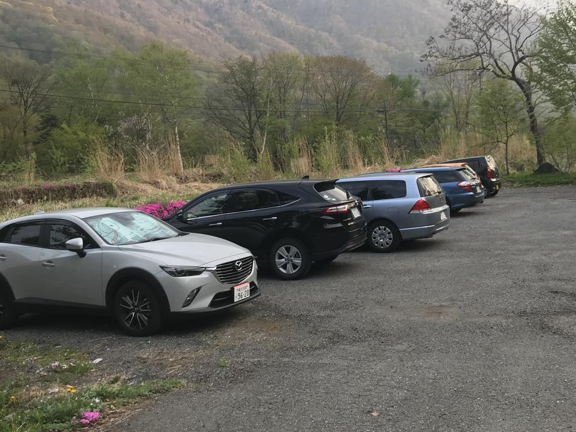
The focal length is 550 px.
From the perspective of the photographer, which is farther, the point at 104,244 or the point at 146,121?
the point at 146,121

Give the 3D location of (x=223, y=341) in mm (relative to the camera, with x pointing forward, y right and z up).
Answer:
(6090, -708, -1381)

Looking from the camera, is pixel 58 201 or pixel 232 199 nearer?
pixel 232 199

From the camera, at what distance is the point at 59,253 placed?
22.9 ft

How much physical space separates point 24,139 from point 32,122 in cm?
224

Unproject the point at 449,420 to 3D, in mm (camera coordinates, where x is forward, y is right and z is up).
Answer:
(3741, 1123, -1416)

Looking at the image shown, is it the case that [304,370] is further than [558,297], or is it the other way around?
[558,297]

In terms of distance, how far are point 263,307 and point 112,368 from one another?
2.42 m

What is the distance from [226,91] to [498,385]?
2059 inches

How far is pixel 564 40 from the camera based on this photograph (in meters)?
27.7

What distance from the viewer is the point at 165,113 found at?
196 feet

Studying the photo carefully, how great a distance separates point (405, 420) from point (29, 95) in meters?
53.4

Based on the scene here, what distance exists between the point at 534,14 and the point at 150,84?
41.0m

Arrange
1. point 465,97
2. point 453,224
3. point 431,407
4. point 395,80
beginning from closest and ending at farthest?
point 431,407
point 453,224
point 465,97
point 395,80

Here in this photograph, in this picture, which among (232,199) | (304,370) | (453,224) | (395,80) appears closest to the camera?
(304,370)

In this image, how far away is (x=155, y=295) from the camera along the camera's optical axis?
631 cm

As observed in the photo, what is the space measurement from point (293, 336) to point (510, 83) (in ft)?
96.6

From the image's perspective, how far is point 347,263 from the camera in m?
10.3

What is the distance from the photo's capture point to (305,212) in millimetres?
8888

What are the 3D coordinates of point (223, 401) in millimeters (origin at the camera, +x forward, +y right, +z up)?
(4417, -513, -1484)

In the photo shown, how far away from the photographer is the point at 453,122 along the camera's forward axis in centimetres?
5640

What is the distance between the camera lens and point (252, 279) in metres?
7.01

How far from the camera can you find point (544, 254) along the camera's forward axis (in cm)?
959
